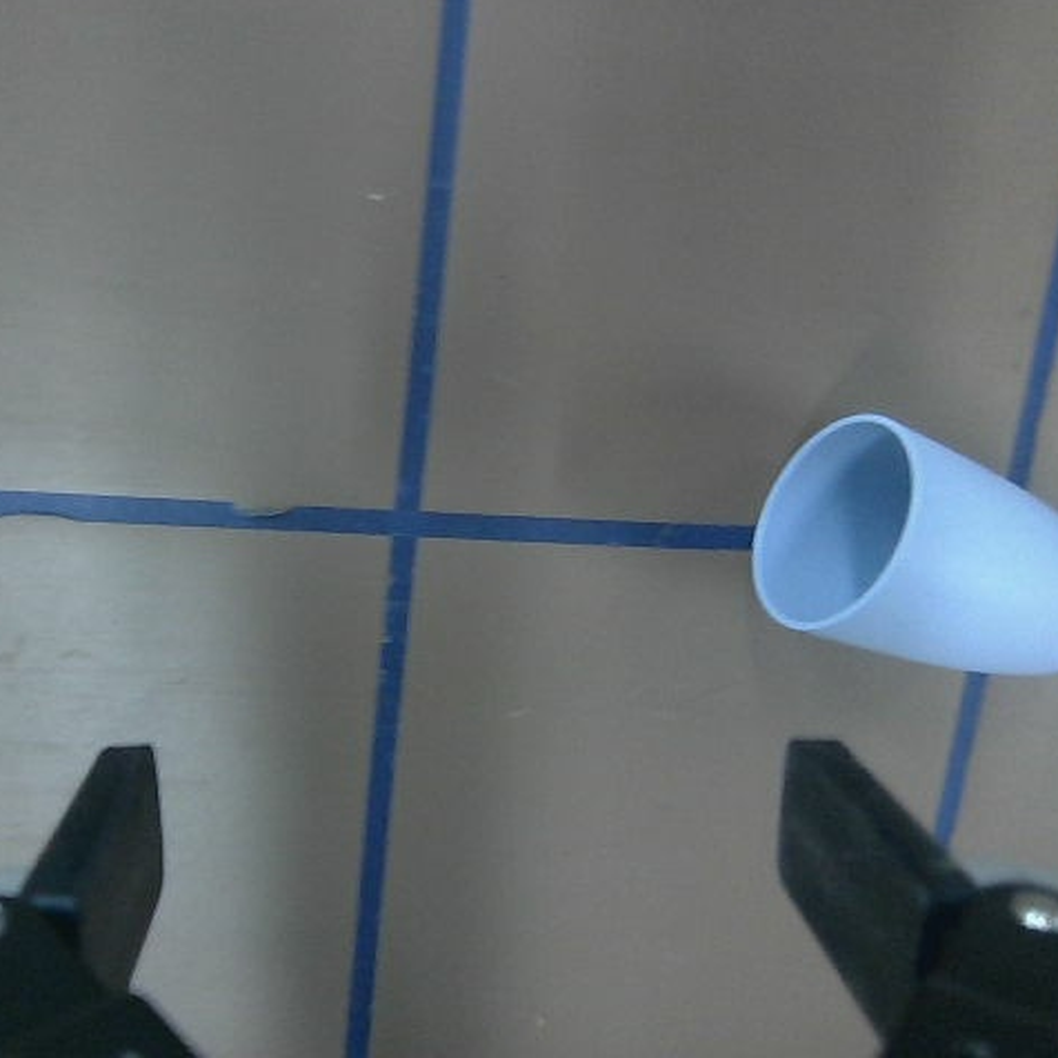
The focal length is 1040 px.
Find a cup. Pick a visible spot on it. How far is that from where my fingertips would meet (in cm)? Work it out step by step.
Where the fingertips would meet: at (468, 773), depth ~ 15.9 cm
Cup: at (965, 590), depth ~ 33.5 cm
Ahead = object depth - fingertip depth = 33.5 - 15.9 = 17.6 cm
Right of the fingertips ~ 17.3 cm
Down from the fingertips ~ -1.6 cm
Distance = sqrt(ahead**2 + right**2 + down**2) = sqrt(17.6**2 + 17.3**2 + (-1.6)**2) = 24.7 cm
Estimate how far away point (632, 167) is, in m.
0.371
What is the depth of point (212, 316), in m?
0.367
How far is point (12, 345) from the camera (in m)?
0.362
